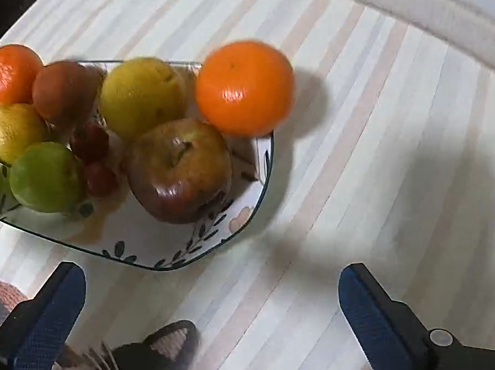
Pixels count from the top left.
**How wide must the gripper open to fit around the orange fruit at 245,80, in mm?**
approx. 58 millimeters

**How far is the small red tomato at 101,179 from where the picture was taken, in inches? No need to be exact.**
approx. 9 inches

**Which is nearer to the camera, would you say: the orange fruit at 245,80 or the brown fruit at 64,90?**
the orange fruit

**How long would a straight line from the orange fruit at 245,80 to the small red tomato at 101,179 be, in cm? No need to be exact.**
approx. 12 centimeters

